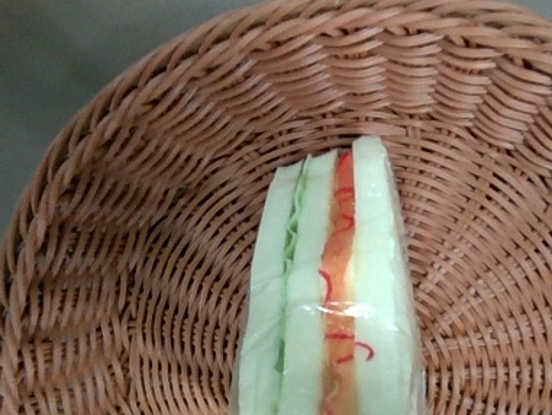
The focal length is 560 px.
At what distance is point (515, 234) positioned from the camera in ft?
0.723

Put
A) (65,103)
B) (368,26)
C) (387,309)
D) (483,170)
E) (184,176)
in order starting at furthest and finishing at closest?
(65,103), (184,176), (483,170), (368,26), (387,309)

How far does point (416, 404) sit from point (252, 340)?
5.5 centimetres

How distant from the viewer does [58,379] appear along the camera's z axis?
0.790ft

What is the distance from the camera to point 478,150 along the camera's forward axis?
22.3 cm

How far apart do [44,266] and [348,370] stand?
131 millimetres

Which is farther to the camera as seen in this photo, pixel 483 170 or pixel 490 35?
pixel 483 170

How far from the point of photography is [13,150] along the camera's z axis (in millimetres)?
276

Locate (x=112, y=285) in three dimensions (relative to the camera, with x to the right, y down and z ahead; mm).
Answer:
(-71, 34, 250)

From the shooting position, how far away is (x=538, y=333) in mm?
219

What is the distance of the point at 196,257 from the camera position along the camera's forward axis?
0.248m

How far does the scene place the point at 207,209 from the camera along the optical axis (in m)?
0.247

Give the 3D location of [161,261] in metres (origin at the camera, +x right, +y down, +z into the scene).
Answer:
(-0.050, 0.024, 0.252)

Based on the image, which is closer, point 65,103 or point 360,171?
point 360,171

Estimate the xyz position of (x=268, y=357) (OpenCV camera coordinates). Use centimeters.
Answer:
(-0.2, 4.6, 16.9)

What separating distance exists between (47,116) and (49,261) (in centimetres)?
7.9

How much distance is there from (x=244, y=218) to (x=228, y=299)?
0.036 meters

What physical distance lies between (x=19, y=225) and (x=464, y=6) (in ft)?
0.579

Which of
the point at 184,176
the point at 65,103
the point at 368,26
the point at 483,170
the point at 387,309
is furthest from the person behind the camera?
the point at 65,103

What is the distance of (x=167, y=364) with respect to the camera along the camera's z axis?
10.05 inches

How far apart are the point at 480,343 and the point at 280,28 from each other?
14.7cm

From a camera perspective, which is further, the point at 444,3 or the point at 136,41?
the point at 136,41

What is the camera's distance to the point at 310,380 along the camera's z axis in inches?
6.26
